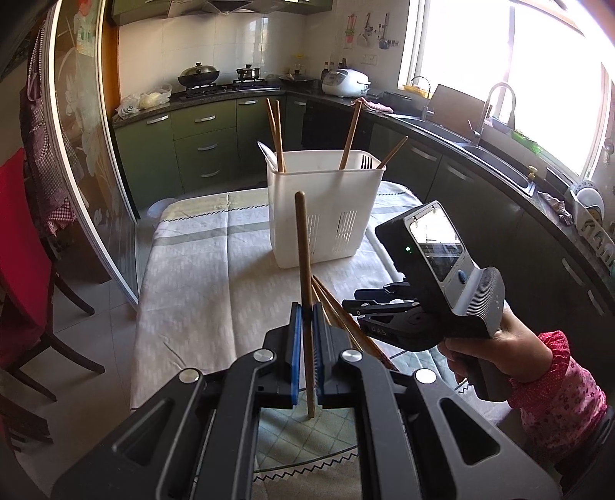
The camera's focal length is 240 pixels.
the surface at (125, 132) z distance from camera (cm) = 103.6
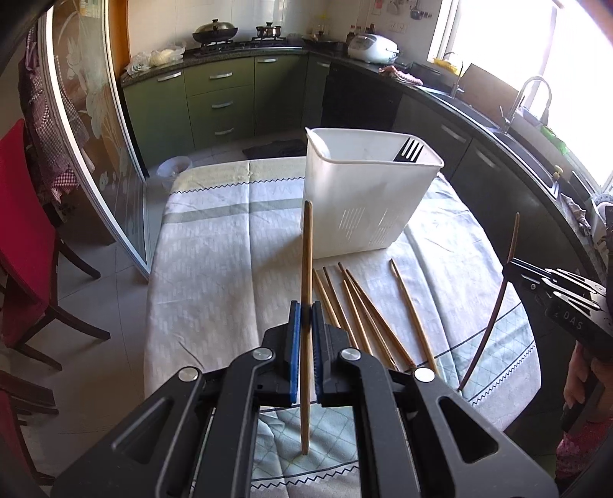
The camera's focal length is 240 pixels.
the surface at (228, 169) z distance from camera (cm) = 41.3
